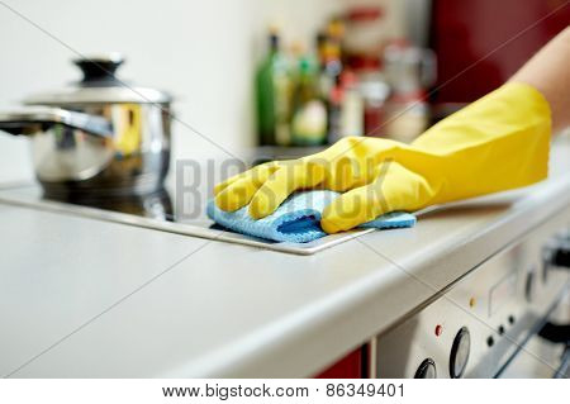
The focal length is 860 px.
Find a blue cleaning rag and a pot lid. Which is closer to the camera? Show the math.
Blue cleaning rag: at (298, 218), depth ~ 74.3 cm
Pot lid: at (99, 86), depth ~ 97.2 cm
Compare the depths: 74.3 < 97.2
Closer: blue cleaning rag
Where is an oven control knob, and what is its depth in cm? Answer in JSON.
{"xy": [460, 353], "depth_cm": 76.6}
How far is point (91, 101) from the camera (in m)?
0.946
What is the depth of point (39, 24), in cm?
116.6
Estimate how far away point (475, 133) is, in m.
0.858
